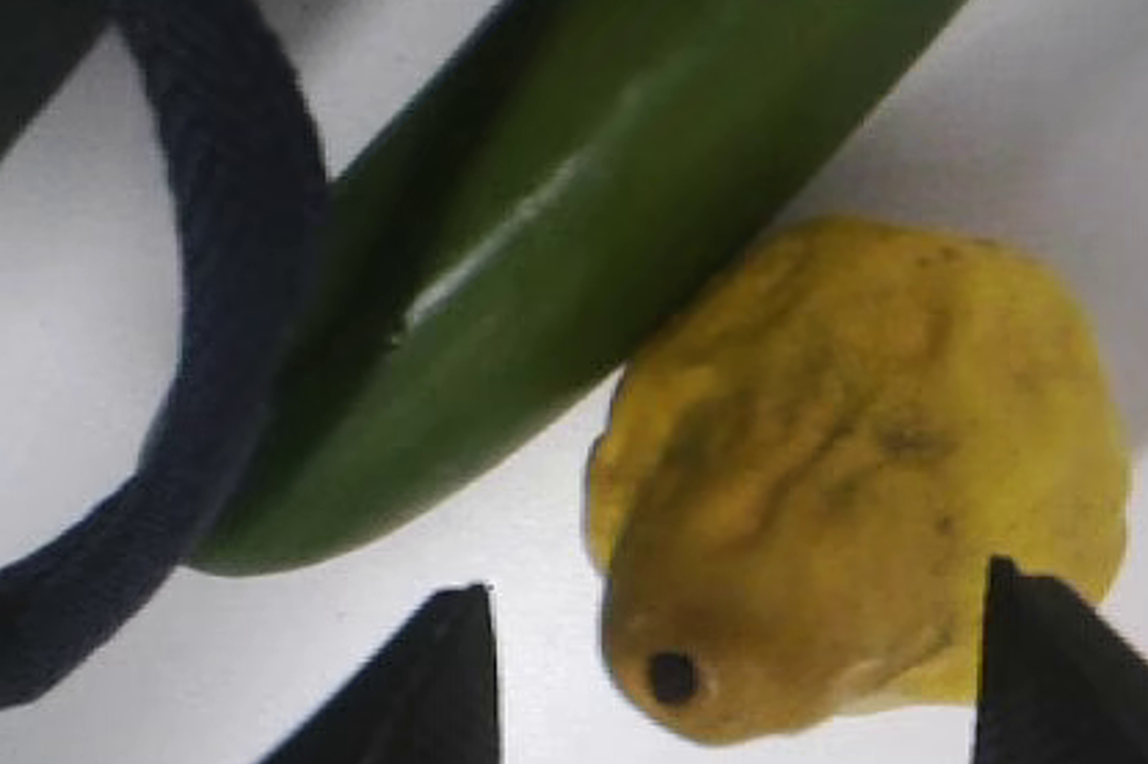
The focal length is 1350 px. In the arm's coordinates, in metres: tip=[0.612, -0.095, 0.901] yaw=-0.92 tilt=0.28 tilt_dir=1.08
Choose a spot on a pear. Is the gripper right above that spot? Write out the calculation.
Pear: at (873, 478)
Going straight down, the gripper lands at: (756, 608)
Offset right in the picture ≈ 0.011 m
Offset up in the picture ≈ 0.012 m
Picture right, in the arm's axes = (cos(yaw), sin(yaw)) = (cos(-0.92), sin(-0.92)) = (0.606, -0.796)
Picture up, in the arm's axes = (-sin(yaw), cos(yaw)) = (0.796, 0.606)
Move = offset right · picture right + offset up · picture up = 0.011 · (0.606, -0.796) + 0.012 · (0.796, 0.606) = (0.016, -0.001) m
New position = tip + move = (0.612, -0.095) + (0.016, -0.001) = (0.628, -0.096) m
Distance to move = √(0.016² + (-0.001)²) = 0.016 m
Lined up (within 0.02 m)? 0.016 < 0.02, so yes
